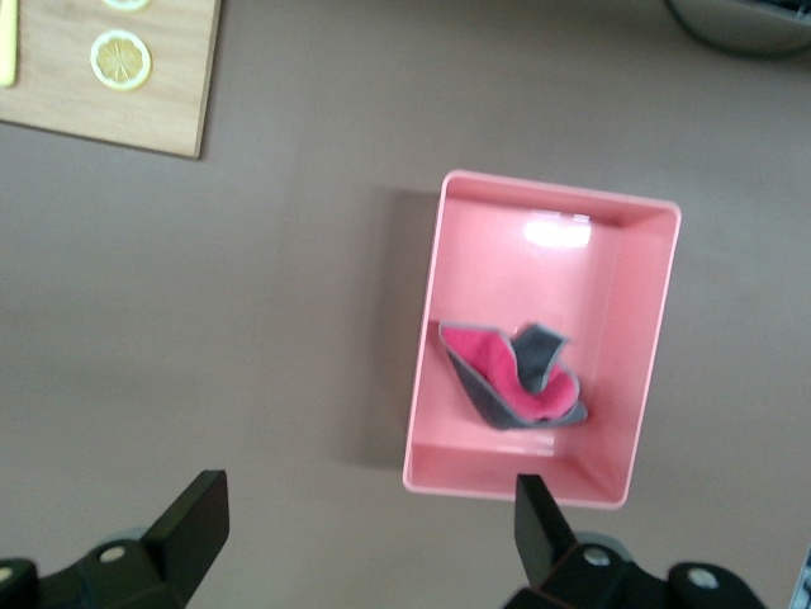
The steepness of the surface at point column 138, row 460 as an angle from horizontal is 0 deg.
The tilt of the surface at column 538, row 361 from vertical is 79 deg.
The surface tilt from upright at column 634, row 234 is 2 deg.
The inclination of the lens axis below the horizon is 83 deg.
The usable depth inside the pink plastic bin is 97 millimetres.
